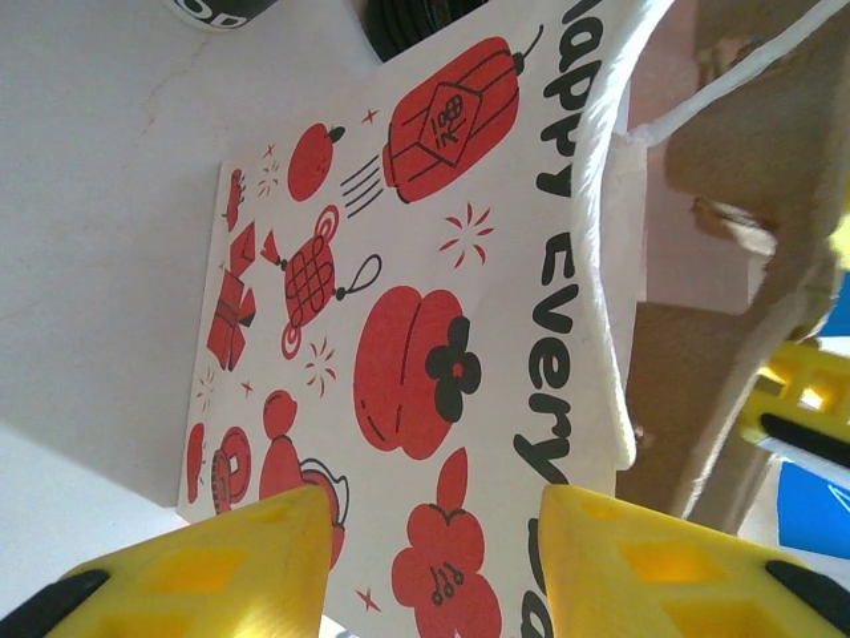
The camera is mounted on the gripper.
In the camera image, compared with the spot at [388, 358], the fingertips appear lower.
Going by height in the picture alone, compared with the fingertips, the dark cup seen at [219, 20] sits higher.
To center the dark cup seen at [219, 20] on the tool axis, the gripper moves 12.4 centimetres to the left and 9.8 centimetres up.
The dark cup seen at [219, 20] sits 31.9 centimetres from the gripper's fingertips.
